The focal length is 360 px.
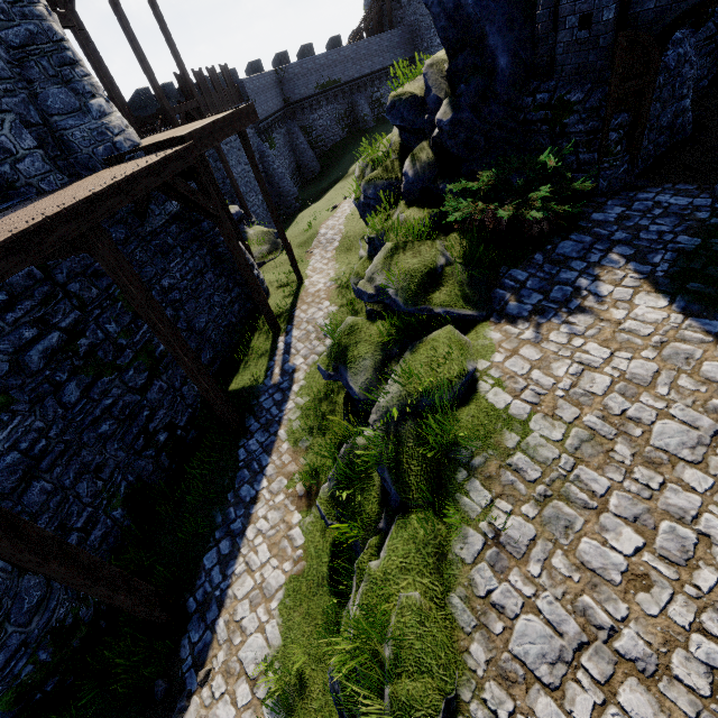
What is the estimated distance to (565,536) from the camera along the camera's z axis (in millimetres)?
3982

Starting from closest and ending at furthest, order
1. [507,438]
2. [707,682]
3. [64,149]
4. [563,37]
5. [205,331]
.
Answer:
[707,682] < [507,438] < [563,37] < [64,149] < [205,331]

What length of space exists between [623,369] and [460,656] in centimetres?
409

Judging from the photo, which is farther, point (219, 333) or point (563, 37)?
point (219, 333)

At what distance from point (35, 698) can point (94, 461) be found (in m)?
3.62

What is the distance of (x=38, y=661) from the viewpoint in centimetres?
552

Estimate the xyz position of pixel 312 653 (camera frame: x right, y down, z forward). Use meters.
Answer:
(-0.70, 4.42, 5.39)

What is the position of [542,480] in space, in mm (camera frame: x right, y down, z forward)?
(2237, 1485, 4379)

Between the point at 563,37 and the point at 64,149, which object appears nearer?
the point at 563,37

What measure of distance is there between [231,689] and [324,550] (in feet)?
7.28

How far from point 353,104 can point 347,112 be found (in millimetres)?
979

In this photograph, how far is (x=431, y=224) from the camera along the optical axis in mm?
7914

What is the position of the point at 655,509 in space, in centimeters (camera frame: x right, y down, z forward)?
(321, 163, 389)

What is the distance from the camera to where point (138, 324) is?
9039mm

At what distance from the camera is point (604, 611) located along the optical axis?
11.6ft

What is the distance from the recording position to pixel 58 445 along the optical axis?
6.79 meters

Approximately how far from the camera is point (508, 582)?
12.7 ft

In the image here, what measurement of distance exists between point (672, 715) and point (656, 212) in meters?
7.38

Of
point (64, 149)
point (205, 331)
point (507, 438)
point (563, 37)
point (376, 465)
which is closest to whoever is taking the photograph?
point (507, 438)

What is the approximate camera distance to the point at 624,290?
5.82 meters

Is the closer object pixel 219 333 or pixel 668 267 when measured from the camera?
pixel 668 267

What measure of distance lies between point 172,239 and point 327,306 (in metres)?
5.06

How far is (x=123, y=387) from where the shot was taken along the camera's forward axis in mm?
8156
